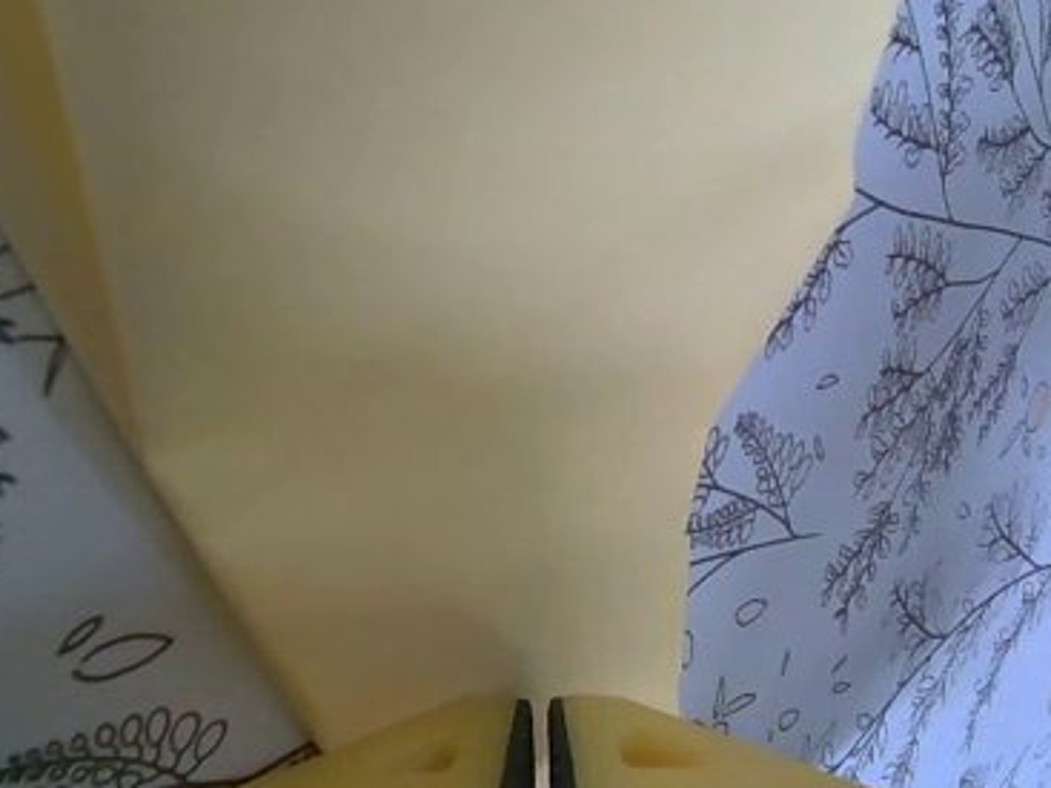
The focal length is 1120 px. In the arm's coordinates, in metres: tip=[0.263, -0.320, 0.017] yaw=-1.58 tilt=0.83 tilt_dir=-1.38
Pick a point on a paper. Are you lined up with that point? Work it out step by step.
Paper: at (451, 161)
Where the gripper would land if lowered straight down: (502, 721)
Gap right in the image ≈ -0.005 m
Gap up in the image ≈ 0.049 m
Image right, in the arm's axes = (cos(yaw), sin(yaw)) = (cos(-1.58), sin(-1.58)) = (-0.009, -1.000)
Image up, in the arm's axes = (-sin(yaw), cos(yaw)) = (1.000, -0.009)
Move = gap right * image right + gap up * image up = -0.005 * (-0.009, -1.000) + 0.049 * (1.000, -0.009) = (0.049, 0.005) m
Goal = tip + move = (0.263, -0.320) + (0.049, 0.005) = (0.312, -0.315) m
Distance to move = sqrt(0.049^2 + 0.005^2) = 0.049 m
Lined up (within 0.02 m)? 0.049 >= 0.02, so no
